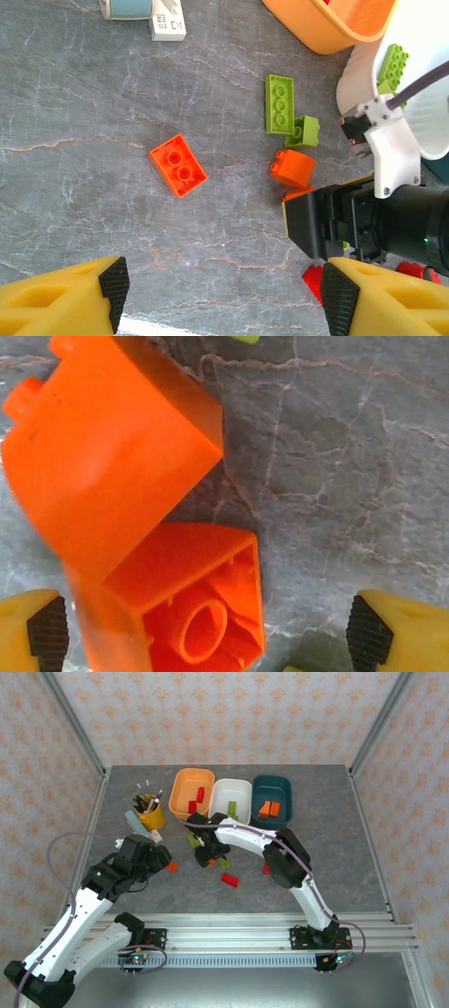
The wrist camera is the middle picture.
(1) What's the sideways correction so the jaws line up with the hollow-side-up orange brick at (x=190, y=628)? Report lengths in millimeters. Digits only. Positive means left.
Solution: +3
